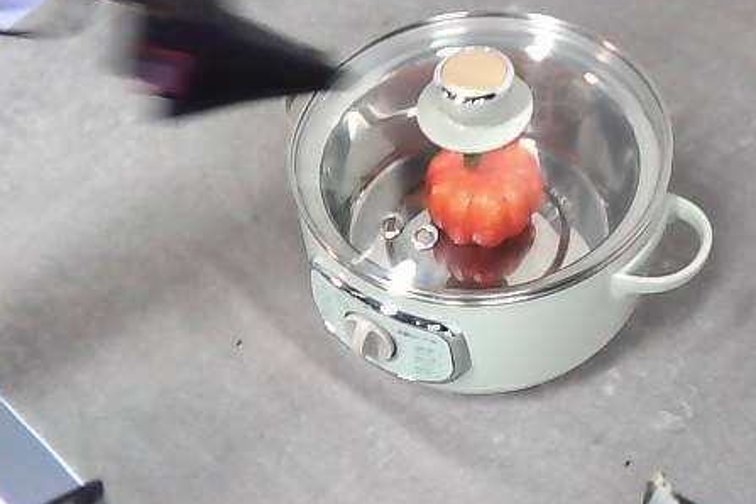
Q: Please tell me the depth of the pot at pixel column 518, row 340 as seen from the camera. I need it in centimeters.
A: 46.3 cm
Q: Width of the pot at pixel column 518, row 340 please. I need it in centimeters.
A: 23.9 cm
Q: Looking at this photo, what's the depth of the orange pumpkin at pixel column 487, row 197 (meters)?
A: 0.503 m
